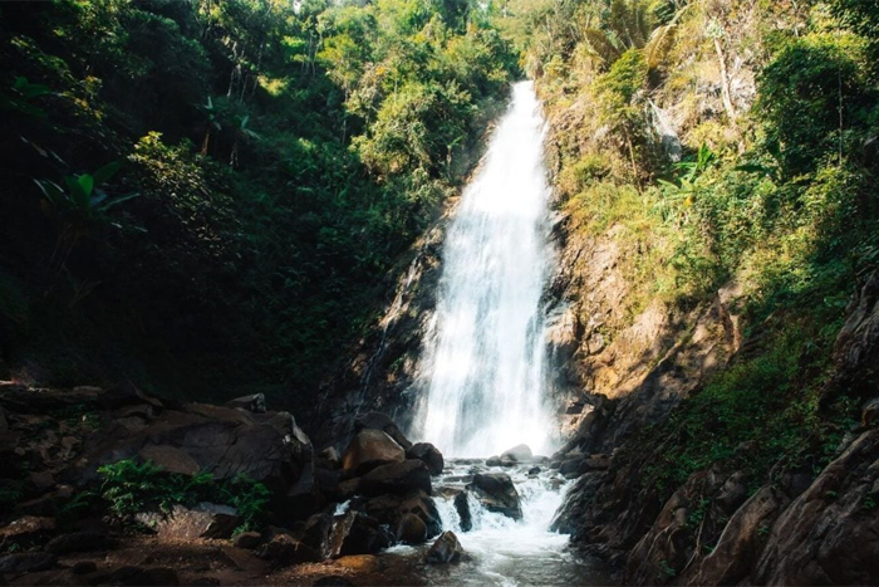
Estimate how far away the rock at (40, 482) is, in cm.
686.3
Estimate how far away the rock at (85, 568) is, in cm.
525.4
